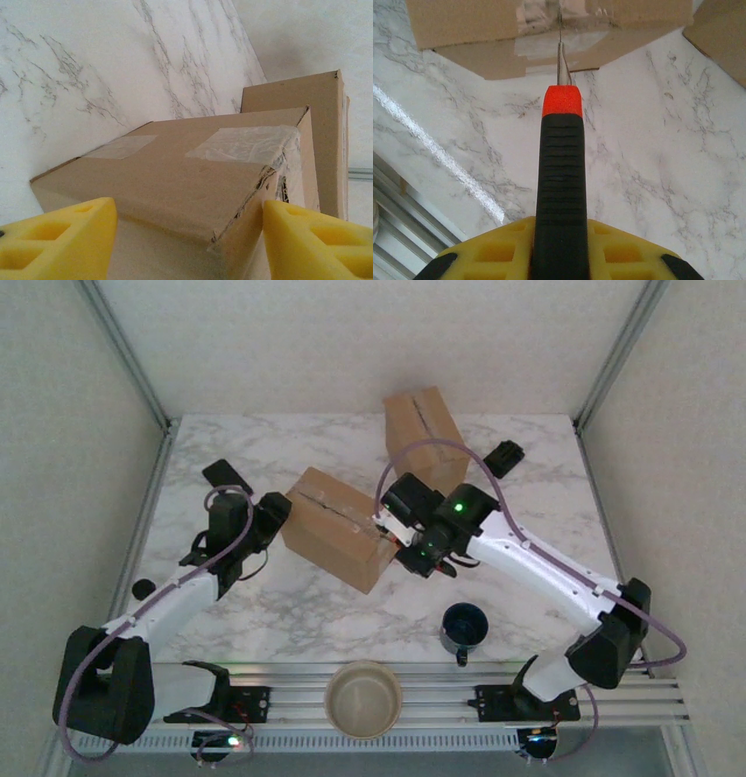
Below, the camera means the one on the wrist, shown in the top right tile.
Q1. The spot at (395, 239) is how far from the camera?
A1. 274 mm

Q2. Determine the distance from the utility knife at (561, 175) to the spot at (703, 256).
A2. 389 mm

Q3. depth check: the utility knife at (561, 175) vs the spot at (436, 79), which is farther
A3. the spot at (436, 79)

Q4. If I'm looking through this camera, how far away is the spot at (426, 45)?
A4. 98 mm

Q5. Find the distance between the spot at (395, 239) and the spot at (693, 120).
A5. 404 mm

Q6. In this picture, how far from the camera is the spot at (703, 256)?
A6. 345 mm

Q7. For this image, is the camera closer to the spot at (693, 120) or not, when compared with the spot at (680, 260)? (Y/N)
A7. N

